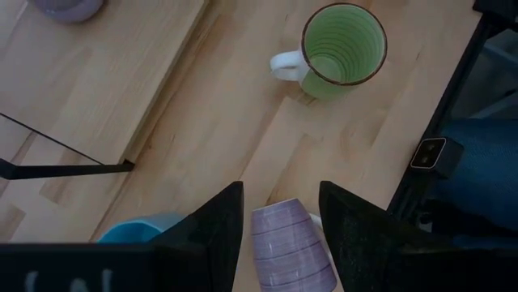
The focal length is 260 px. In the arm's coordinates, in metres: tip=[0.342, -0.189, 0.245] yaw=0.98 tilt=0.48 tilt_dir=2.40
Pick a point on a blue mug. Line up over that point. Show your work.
Blue mug: at (138, 229)
Spot straight below the gripper: (255, 186)
Offset right in the picture ≈ -0.134 m
Offset up in the picture ≈ -0.046 m
Picture right, in the arm's axes = (cos(yaw), sin(yaw)) = (cos(0.98), sin(0.98)) = (0.557, 0.830)
Picture up, in the arm's axes = (-sin(yaw), cos(yaw)) = (-0.830, 0.557)
Move = offset right × picture right + offset up × picture up = -0.134 × (0.557, 0.830) + (-0.046) × (-0.830, 0.557) = (-0.036, -0.137) m
Goal = tip + move = (0.342, -0.189) + (-0.036, -0.137) = (0.306, -0.326) m
Distance to move = √((-0.036)² + (-0.137)²) = 0.142 m
Already lined up (within 0.02 m)? 0.142 ≥ 0.02, so no
